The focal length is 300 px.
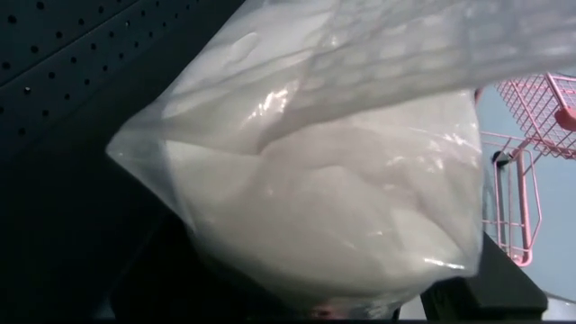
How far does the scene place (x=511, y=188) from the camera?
4.329 ft

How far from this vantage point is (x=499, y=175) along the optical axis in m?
1.379
